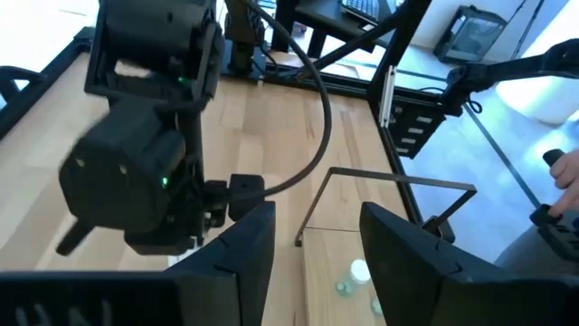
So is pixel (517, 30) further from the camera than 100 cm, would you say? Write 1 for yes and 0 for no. 1
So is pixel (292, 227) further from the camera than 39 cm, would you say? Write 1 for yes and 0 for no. 1
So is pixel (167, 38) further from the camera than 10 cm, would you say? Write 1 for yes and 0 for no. 1
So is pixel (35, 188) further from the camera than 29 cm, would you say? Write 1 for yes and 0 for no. 1
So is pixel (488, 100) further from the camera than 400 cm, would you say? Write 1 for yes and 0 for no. 0
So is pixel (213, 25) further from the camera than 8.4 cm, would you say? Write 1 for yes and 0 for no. 1
